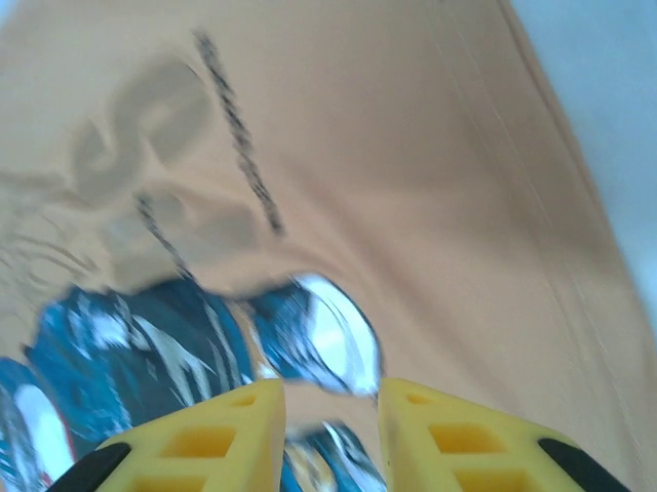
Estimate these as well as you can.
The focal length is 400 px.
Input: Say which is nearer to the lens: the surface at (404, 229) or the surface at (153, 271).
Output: the surface at (404, 229)
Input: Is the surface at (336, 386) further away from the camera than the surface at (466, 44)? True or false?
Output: true
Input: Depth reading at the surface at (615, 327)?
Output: 109 millimeters
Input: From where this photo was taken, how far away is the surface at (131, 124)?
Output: 181 millimeters
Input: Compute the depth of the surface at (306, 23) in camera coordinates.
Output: 133 millimeters
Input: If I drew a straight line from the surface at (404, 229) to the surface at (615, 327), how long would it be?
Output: 64 millimeters
